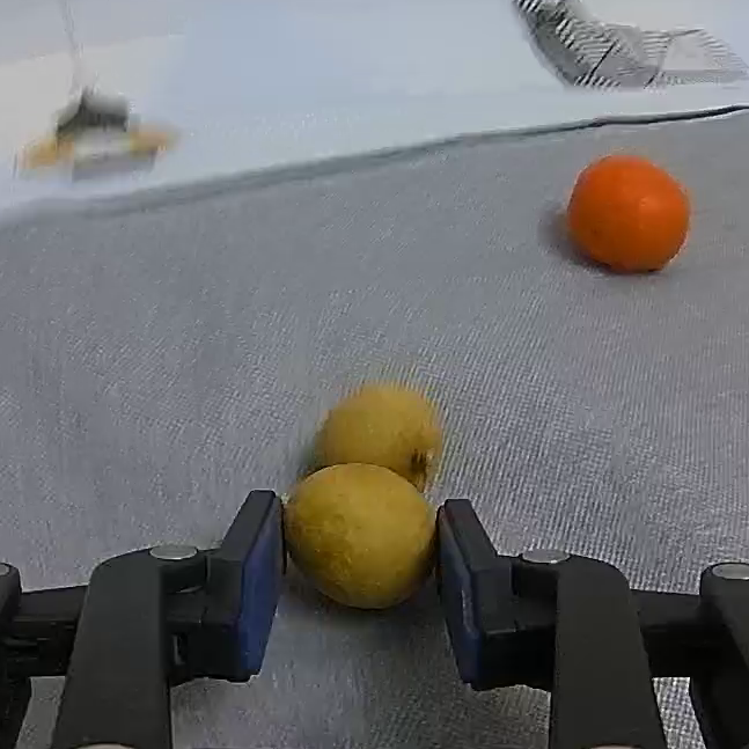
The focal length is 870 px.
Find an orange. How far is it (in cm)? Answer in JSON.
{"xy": [631, 215], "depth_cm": 24.9}
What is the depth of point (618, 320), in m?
0.236
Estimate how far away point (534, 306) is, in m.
0.239
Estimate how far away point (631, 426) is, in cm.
20.0
